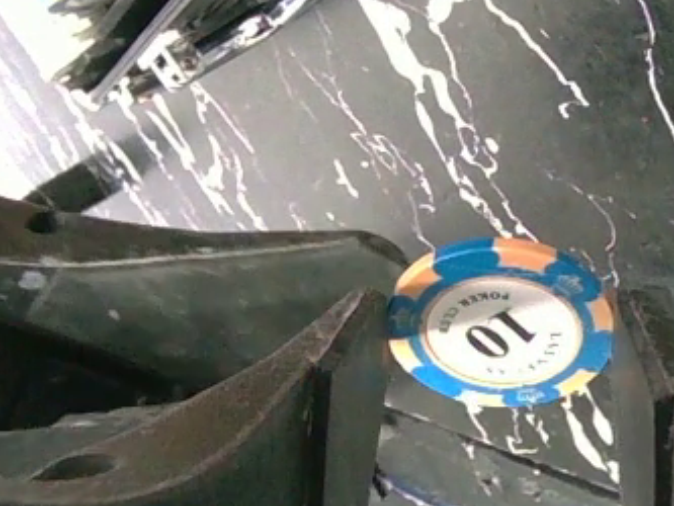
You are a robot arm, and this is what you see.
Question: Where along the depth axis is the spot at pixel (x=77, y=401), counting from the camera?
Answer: Roughly 8.7 in.

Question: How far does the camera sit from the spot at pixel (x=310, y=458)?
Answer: Roughly 3.8 in.

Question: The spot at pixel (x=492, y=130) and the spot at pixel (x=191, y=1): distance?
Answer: Roughly 3.4 in.

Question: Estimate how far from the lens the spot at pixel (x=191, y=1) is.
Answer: Roughly 9.5 in.

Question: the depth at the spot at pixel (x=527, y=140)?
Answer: Roughly 9.1 in.

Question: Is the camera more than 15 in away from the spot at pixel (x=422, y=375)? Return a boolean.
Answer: False

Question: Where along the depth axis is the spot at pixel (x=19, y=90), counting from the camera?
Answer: Roughly 23.4 in.

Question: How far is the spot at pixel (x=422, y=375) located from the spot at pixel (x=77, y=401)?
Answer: Roughly 3.8 in.

